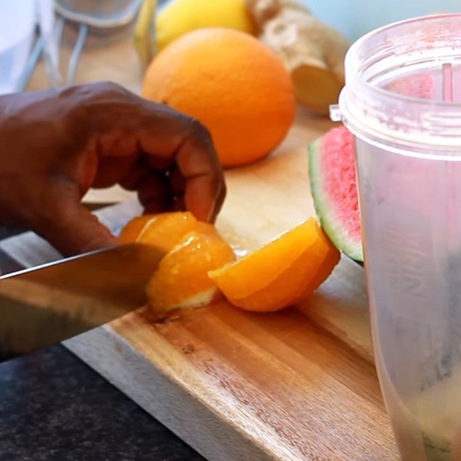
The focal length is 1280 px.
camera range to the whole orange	708 mm
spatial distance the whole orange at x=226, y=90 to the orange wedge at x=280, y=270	166 mm
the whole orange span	82 mm
